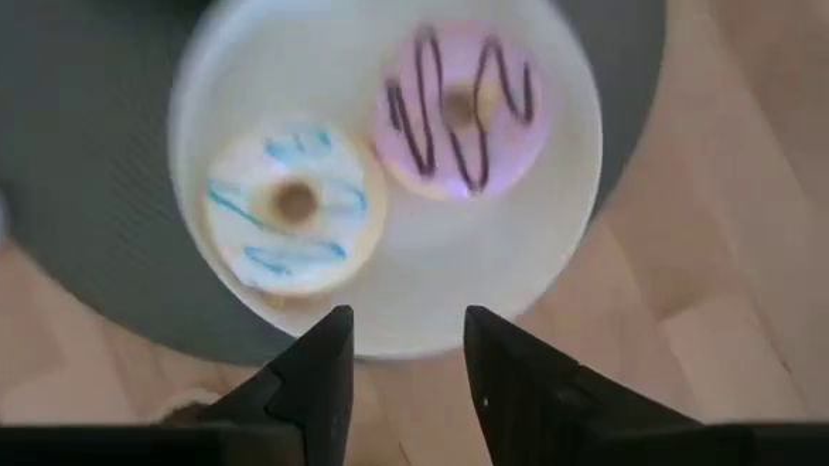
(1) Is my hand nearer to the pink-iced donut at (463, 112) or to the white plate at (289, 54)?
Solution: the pink-iced donut
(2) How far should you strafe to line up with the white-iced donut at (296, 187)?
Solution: 2 inches left
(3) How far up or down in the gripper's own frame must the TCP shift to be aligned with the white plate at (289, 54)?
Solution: 3 inches up
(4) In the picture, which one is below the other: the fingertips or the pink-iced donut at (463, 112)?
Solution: the fingertips
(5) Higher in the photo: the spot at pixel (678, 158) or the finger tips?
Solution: the spot at pixel (678, 158)
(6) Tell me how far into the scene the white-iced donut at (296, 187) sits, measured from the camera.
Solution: 8 inches
